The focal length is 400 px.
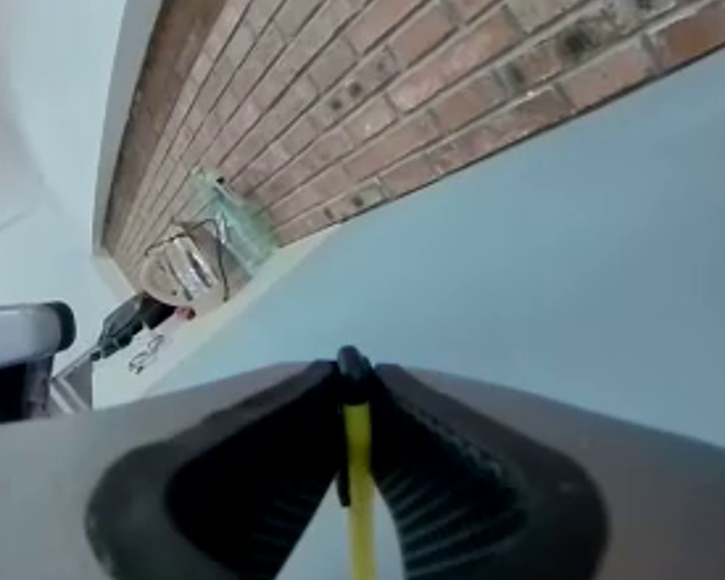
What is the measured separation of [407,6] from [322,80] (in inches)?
8.62

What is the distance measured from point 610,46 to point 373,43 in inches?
13.03

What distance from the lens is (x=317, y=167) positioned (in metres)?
0.779

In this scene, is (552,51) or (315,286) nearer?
(552,51)

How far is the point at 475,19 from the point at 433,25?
6.1 cm

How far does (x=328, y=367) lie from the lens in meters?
0.112

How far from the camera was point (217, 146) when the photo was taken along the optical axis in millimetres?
972

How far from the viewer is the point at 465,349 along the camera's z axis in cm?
28.6

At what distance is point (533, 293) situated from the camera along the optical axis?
0.901 feet

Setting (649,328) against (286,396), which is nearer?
(286,396)

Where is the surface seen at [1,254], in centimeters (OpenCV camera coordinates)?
(-309.4, -10.2, 280.5)

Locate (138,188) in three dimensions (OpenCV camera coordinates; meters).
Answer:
(-1.007, -0.409, 1.618)

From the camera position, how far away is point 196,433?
77mm

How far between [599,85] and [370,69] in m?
0.334

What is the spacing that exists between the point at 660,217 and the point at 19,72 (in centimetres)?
272.1

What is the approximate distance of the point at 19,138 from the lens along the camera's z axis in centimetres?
276.4

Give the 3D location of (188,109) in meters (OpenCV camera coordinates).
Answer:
(-0.475, -0.464, 0.947)

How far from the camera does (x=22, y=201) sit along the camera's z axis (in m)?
2.886

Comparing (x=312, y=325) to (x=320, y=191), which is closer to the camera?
(x=312, y=325)

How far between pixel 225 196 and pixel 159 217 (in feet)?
2.987

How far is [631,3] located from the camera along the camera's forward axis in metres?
0.301

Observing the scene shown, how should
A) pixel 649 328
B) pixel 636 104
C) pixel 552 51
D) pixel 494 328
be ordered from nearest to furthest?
1. pixel 649 328
2. pixel 494 328
3. pixel 636 104
4. pixel 552 51

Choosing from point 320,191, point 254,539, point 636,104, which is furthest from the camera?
point 320,191
